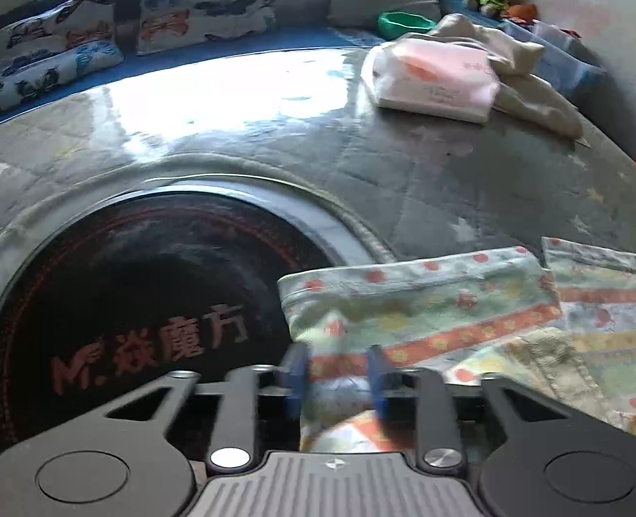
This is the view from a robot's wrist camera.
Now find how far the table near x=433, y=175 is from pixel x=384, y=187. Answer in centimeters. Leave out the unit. 4.7
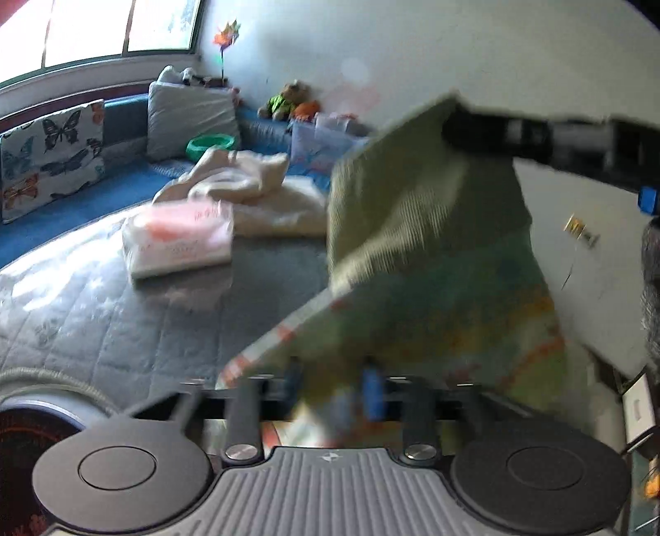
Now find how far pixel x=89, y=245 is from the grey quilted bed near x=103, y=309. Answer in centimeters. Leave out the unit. 13.2
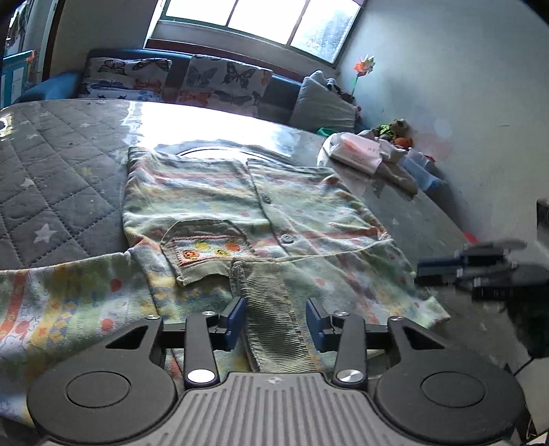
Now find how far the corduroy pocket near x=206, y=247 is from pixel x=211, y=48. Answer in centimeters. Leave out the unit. 222.6
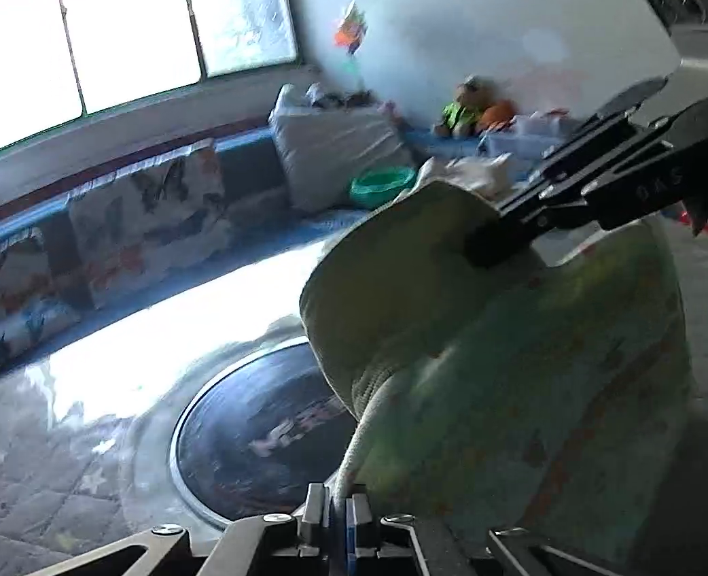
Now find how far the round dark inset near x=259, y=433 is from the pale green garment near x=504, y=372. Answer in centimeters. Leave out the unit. 22.9
